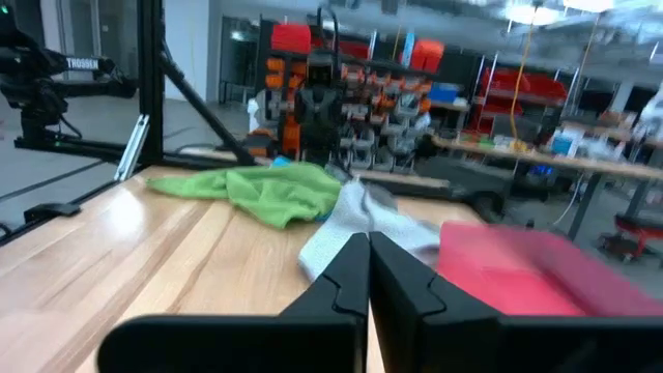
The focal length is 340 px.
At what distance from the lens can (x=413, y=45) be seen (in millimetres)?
2294

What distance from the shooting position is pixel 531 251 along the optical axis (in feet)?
1.656

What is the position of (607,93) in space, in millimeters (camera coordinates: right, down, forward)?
(3347, -1151, 4050)

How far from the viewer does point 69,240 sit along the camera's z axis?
41.8 cm

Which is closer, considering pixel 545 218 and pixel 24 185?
pixel 24 185

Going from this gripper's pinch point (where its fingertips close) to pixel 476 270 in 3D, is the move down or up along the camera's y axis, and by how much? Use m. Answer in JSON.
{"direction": "down", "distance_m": 0.072}

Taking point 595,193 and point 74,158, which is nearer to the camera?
point 74,158

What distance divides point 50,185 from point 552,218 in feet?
11.847

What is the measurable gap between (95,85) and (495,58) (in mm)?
5020

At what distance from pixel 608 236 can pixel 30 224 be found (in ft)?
11.861

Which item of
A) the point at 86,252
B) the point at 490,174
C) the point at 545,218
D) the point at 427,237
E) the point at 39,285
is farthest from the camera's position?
the point at 545,218

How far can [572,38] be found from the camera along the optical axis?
172.29 inches

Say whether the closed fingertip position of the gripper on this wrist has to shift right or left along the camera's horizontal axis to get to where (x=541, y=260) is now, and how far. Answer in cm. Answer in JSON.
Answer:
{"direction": "right", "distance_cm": 30.5}

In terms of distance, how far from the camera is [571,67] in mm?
4395

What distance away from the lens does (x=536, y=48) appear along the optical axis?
454.3cm

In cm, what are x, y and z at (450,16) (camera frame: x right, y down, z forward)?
(165.8, -242.9, 471.0)

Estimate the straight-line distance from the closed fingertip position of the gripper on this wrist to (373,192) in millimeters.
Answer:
553

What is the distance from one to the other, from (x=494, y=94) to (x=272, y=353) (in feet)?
16.369

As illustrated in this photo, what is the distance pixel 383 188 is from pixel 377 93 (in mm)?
1695

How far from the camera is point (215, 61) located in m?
5.018

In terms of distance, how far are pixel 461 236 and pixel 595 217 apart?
3193 millimetres

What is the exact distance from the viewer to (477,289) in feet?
1.195

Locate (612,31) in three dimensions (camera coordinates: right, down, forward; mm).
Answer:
(3463, -1937, 4119)

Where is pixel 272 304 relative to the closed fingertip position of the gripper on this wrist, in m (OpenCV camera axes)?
(-0.076, 0.108, 0.258)

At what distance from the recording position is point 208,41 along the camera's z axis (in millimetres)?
4914

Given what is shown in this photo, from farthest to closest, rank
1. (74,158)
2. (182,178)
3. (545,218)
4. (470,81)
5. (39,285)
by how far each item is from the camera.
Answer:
(470,81), (545,218), (74,158), (182,178), (39,285)
